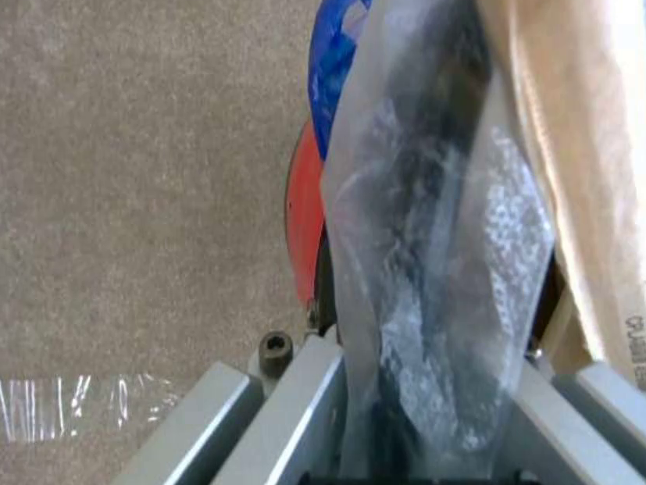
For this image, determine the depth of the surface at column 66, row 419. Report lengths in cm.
about 35.5 cm
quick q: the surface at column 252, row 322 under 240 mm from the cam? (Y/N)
N
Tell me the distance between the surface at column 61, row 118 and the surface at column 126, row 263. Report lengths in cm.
about 12.1 cm
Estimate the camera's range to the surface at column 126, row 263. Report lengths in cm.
about 38.3 cm
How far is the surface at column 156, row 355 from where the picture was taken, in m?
about 0.386 m
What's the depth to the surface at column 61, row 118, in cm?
about 37.1 cm
